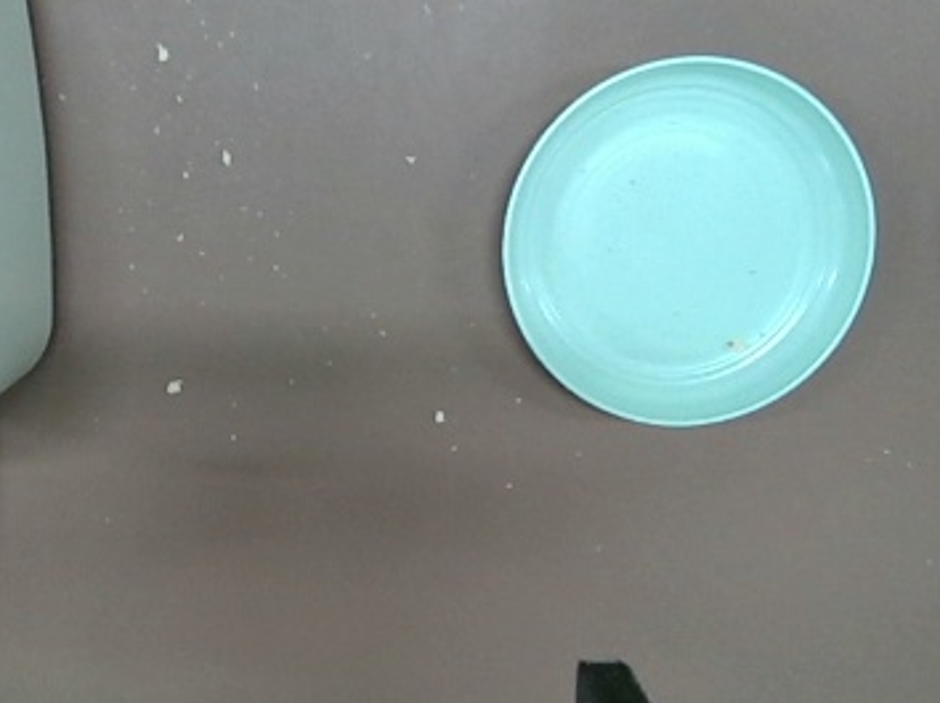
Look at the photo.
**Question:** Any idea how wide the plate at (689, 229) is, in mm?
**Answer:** approximately 199 millimeters

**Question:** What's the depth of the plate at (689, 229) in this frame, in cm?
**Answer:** approximately 56.2 centimeters

